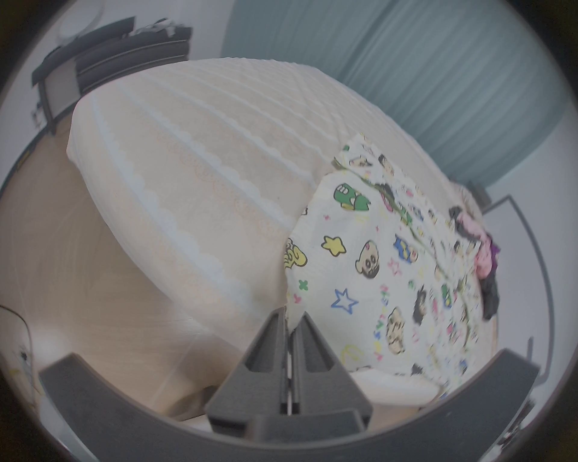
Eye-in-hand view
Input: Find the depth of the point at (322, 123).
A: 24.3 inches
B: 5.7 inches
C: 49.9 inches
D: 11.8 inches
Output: D
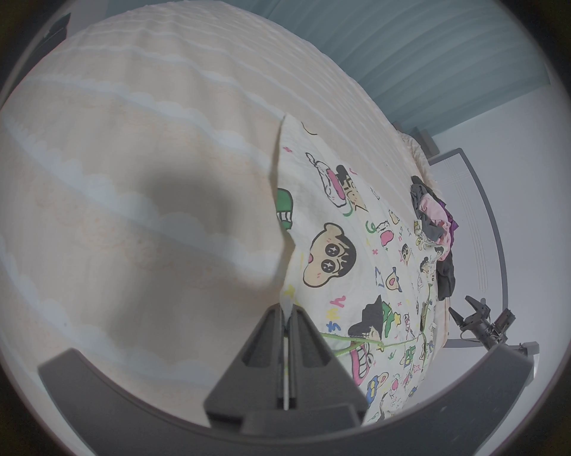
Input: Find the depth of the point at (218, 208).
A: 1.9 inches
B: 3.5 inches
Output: B
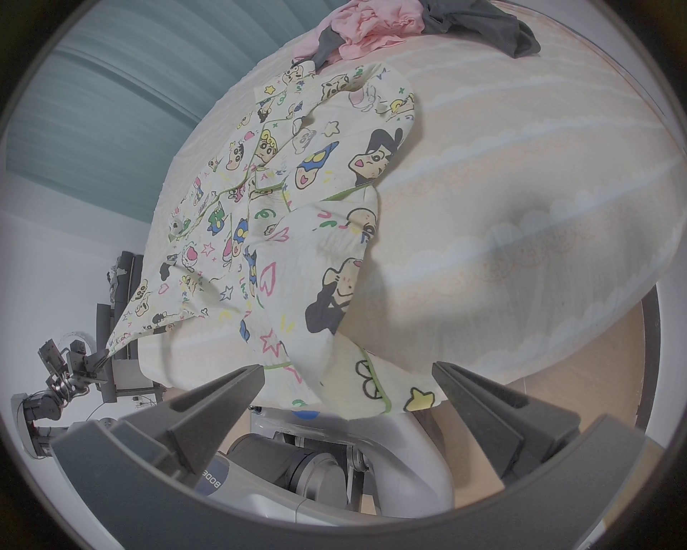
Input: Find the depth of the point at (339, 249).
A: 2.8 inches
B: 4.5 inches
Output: B
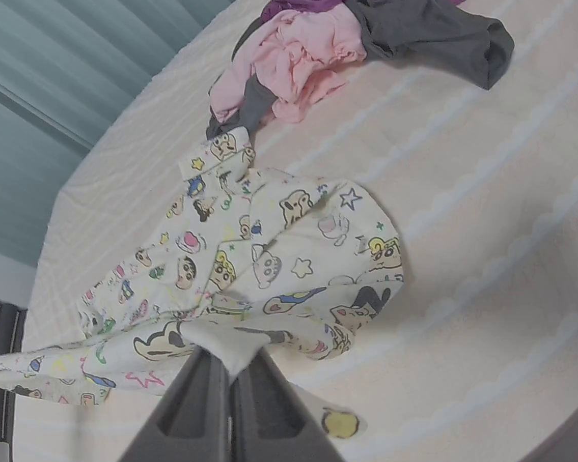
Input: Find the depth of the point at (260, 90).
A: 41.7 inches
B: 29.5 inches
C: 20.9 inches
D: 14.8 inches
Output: D
